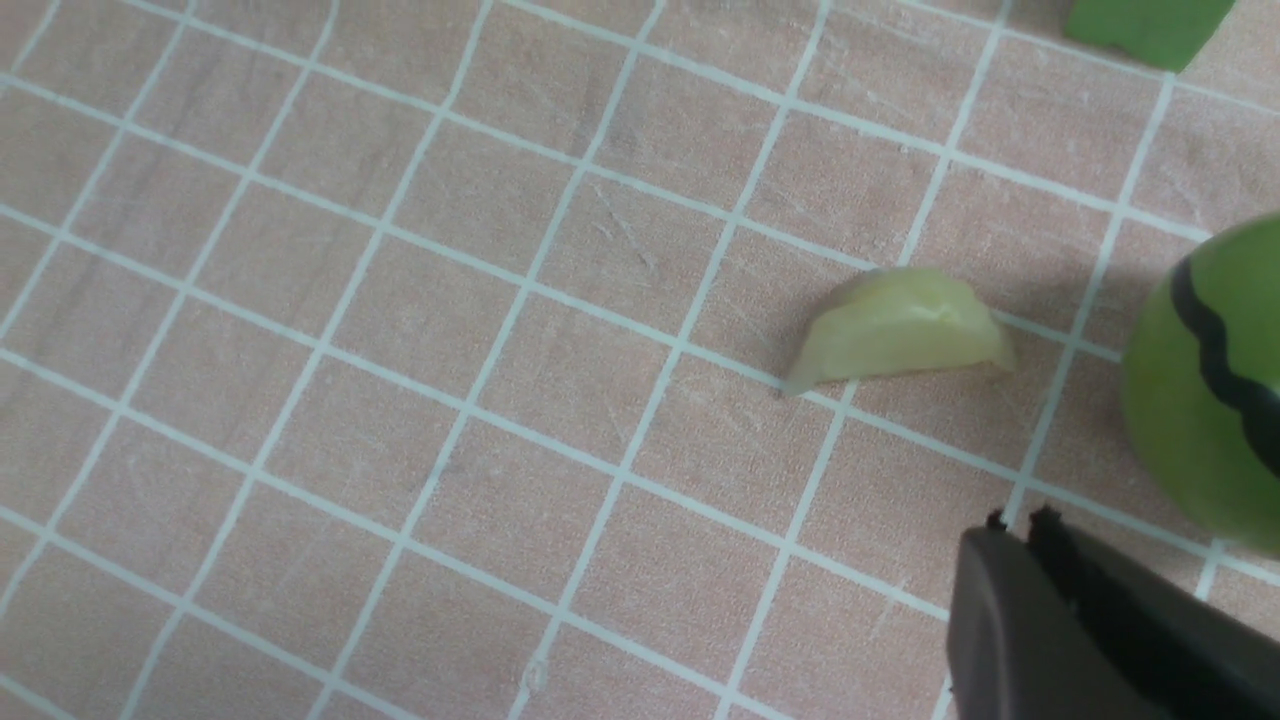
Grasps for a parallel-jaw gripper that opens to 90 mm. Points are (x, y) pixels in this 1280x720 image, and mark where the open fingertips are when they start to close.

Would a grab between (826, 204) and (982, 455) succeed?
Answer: Yes

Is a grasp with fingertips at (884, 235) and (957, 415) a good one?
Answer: Yes

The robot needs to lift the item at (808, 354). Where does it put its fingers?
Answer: [[882, 243], [911, 417]]

